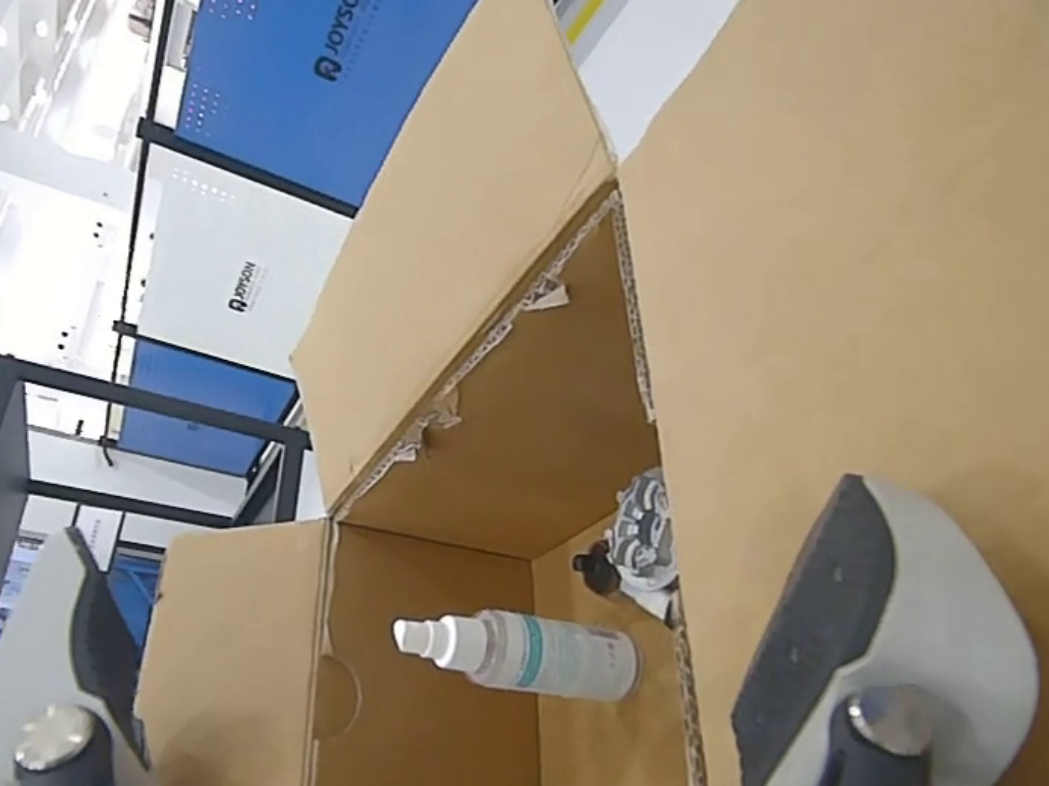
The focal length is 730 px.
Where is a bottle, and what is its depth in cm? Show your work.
Pixel: (505, 650)
Opposite edges: (509, 688), (522, 614)
Size in pixels = sqrt((522 - 509)^2 + (688 - 614)^2) = 75 px
Physical size ≈ 3.6 cm
Distance = focal length * physical size / size in pixels = 730 * 3.6 / 75 = 35.0 cm
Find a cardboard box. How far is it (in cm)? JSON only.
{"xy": [942, 228], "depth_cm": 13.3}
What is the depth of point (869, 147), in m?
0.15
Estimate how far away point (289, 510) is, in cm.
87.8
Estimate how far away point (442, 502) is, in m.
0.44
